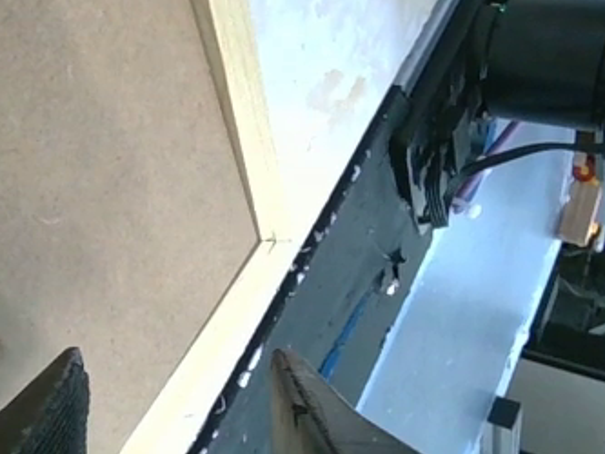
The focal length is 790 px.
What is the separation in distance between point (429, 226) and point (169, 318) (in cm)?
21.3

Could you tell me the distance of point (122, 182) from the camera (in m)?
0.180

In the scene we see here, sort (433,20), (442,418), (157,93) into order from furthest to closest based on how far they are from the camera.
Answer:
(442,418), (433,20), (157,93)

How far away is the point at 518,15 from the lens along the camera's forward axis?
0.390 m

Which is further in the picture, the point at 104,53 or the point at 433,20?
the point at 433,20

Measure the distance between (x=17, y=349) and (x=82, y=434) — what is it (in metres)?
0.038

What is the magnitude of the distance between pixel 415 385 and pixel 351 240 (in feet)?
0.604

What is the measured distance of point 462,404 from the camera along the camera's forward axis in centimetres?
64.9

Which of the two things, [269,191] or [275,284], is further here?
[275,284]

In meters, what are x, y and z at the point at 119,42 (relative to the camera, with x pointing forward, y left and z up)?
(0.167, 0.040, 0.040)

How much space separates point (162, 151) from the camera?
0.635ft

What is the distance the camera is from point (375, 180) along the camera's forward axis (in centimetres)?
34.4

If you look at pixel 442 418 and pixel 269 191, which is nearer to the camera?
pixel 269 191

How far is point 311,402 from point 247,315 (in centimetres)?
15.4

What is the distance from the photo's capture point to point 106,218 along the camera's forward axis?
0.582ft

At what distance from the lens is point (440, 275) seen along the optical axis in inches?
18.79

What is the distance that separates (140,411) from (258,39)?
113 millimetres

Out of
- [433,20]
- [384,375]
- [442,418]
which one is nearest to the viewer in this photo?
[433,20]

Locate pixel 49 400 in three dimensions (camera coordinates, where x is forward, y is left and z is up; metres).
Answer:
(0.108, 0.036, -0.025)

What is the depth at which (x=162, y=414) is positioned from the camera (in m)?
0.228

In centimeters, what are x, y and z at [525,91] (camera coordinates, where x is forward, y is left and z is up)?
(39.0, -10.2, 6.2)

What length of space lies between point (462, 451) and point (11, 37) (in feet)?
2.122

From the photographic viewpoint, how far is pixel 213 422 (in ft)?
0.859
